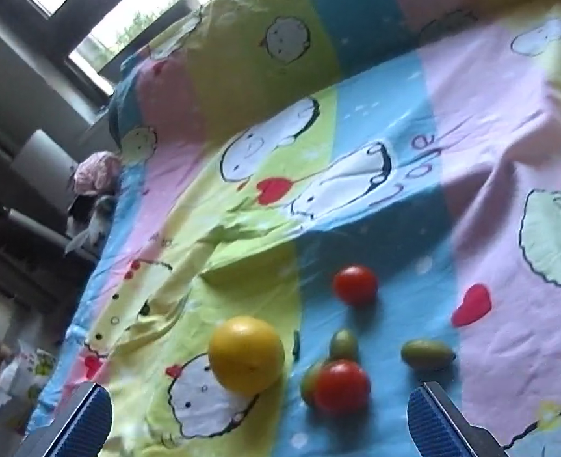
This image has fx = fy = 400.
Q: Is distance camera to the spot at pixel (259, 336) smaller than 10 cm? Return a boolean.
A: false
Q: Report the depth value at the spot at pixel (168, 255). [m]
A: 0.484 m
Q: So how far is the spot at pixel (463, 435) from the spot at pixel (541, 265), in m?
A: 0.131 m
